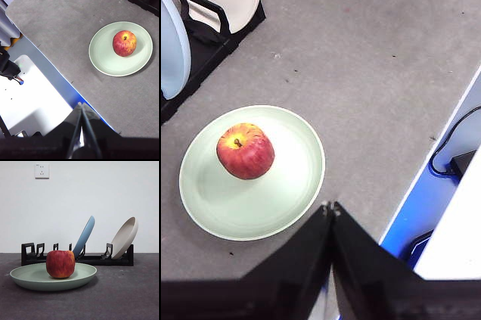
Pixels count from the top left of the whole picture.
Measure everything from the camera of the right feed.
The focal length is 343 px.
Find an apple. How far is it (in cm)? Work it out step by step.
Position in the image: (246, 150)
Opposite edges: (225, 131), (266, 172)
Span in the image = √((266 − 225)² + (172 − 131)²) = 58 px
Actual span ≈ 7.7 cm
Depth = focal length × actual span / span in the image = 343 × 7.7 / 58 = 45.5 cm
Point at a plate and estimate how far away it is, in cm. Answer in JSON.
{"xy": [273, 197], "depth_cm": 47.6}
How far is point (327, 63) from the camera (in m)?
0.582
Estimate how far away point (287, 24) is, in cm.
62.7
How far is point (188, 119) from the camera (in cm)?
54.9
